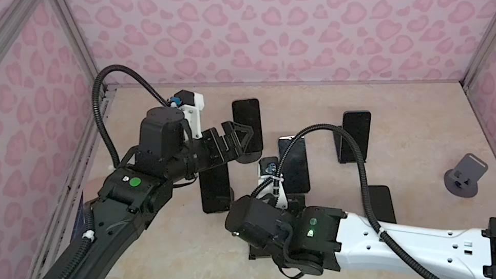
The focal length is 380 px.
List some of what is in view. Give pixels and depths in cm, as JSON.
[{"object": "grey round stand", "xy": [462, 181], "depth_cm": 95.7}, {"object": "back centre black phone", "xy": [247, 111], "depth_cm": 98.7}, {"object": "left black phone", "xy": [214, 185], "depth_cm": 90.9}]
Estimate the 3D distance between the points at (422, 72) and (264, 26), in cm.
54.4
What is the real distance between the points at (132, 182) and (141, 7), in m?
0.661
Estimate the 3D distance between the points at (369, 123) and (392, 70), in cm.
34.4
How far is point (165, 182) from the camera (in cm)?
56.0
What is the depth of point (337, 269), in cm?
52.7
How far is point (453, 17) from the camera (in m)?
1.093
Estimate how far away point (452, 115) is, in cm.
115.8
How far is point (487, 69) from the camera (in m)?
1.182
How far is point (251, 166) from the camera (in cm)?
103.9
